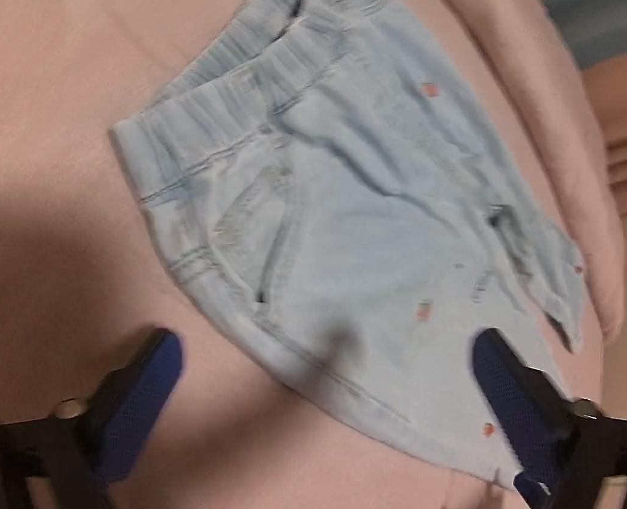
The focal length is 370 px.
For my depth test, please say which of the spot at (402,266) and the spot at (476,263) is the farther object.
The spot at (476,263)
What distance is the spot at (469,294) from the camera at?
297 mm
Looking at this photo, what's the depth of the spot at (262,467)?
157 mm
i need the depth for the spot at (343,427)
192 mm
What's the camera's distance to the spot at (148,309)?
138 mm
The spot at (148,309) is how far from the spot at (402,266)?
161 mm
Check whether the distance from the camera to the spot at (394,179) is below 570 mm. True or false?
True
How long would a straight line from the spot at (469,294) to the spot at (394,179) be?
126 mm
